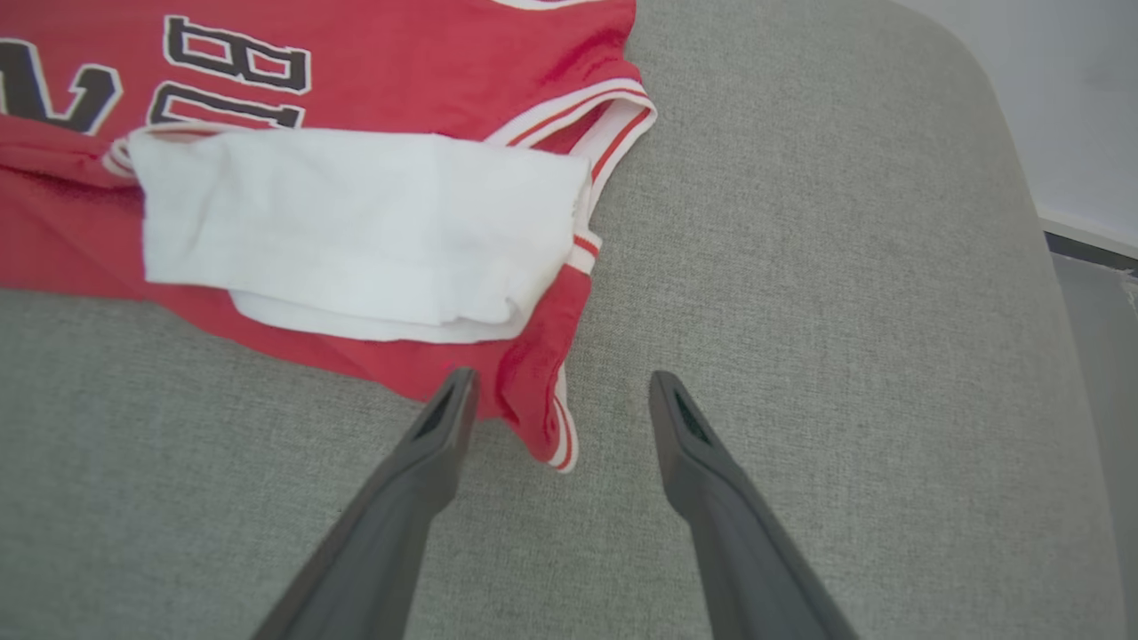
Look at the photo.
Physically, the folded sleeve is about 11 centimeters in length.
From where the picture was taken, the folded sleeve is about 12 centimeters away.
